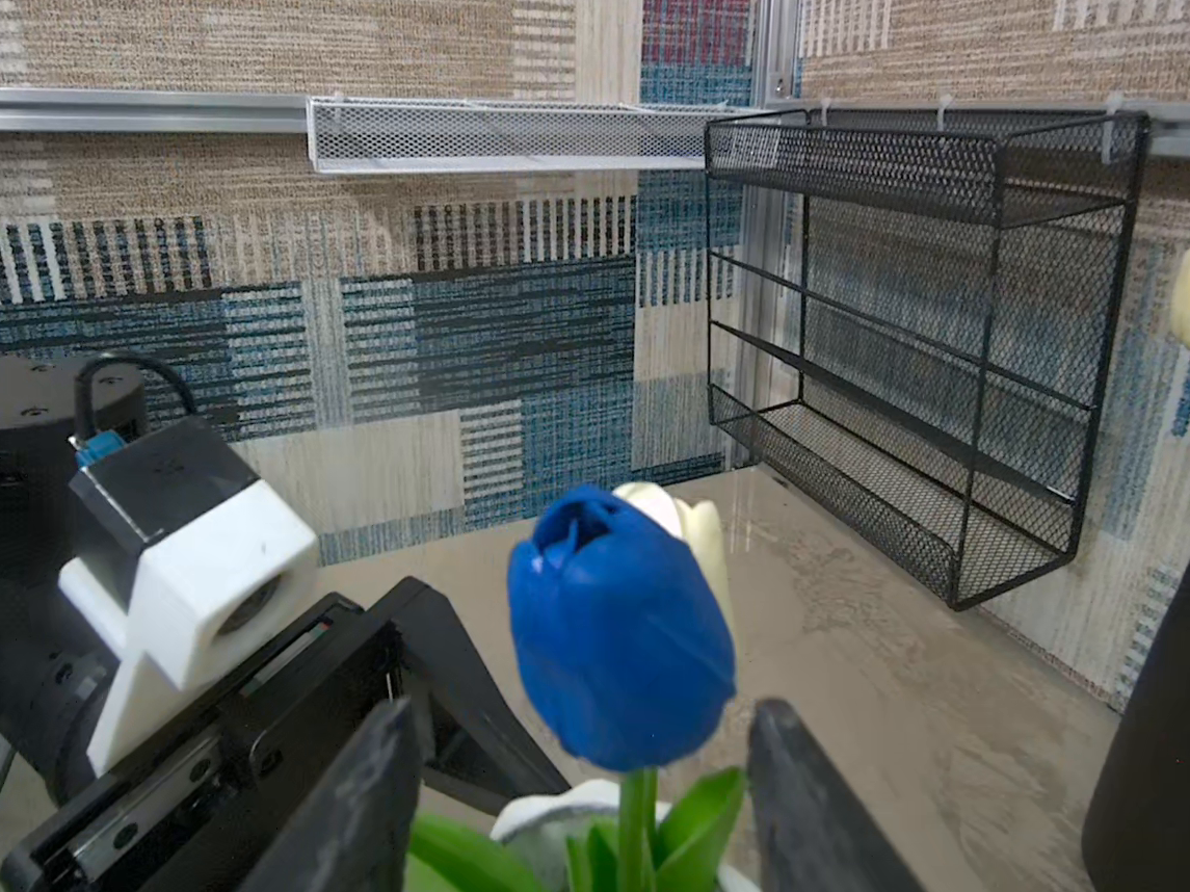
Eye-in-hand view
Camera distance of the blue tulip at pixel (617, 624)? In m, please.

0.097 m

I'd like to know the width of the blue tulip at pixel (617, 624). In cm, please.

3.1 cm

